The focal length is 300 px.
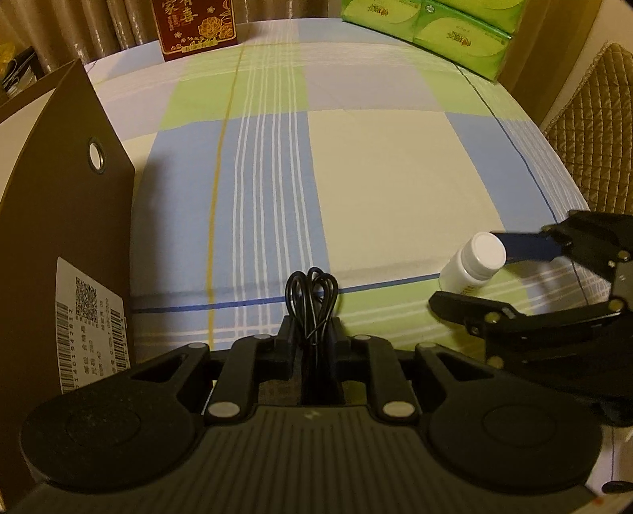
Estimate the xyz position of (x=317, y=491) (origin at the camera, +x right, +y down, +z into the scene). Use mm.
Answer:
(0, 39, 39)

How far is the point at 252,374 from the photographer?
7.7 centimetres

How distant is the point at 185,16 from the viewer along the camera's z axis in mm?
246

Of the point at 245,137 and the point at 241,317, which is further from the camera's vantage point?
the point at 245,137

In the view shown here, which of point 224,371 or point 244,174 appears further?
point 244,174

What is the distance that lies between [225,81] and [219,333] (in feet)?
0.85

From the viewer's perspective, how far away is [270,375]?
9.8 cm

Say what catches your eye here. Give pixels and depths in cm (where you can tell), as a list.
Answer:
- bottle (474, 261): 14.4 cm
- coiled black cable (313, 293)
- brown cardboard box (61, 206): 9.8 cm

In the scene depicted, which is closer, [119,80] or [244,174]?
[244,174]

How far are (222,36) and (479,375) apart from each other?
42.3 centimetres

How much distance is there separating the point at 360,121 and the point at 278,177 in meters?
0.10

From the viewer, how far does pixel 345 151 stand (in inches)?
8.85

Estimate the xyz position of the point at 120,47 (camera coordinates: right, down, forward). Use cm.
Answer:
(-80.2, -86.0, 79.1)

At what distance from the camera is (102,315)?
0.389 ft

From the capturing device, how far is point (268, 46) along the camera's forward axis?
1.016 ft

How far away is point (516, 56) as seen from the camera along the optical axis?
1.456ft

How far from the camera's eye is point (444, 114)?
0.26 metres

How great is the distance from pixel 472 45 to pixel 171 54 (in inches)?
15.64
